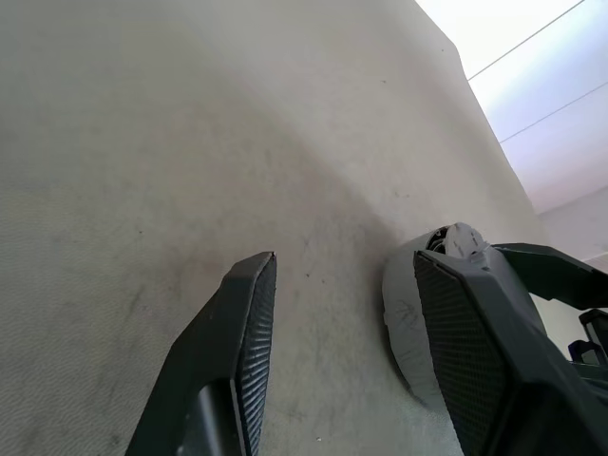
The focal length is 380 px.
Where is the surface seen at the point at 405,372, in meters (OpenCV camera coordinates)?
(0.043, 0.060, 0.159)

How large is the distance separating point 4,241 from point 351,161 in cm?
17.7

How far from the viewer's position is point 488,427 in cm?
6.4

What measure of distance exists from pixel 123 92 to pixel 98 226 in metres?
0.053

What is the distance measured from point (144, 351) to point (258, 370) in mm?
35

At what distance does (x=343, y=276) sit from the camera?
165mm

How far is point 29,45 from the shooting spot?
11.0cm

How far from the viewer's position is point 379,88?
0.314 m

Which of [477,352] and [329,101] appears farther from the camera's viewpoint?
[329,101]

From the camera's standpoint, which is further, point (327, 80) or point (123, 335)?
point (327, 80)

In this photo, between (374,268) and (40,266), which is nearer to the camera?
(40,266)

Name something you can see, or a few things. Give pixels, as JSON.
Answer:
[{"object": "motor housing", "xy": [408, 328]}]

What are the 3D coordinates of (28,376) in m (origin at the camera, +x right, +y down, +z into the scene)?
(-0.058, 0.031, 0.078)

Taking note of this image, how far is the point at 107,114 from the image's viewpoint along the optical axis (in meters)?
0.118

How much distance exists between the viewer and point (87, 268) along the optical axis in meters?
0.094

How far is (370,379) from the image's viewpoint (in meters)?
0.149

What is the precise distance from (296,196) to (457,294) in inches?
3.98

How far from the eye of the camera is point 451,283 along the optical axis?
79mm
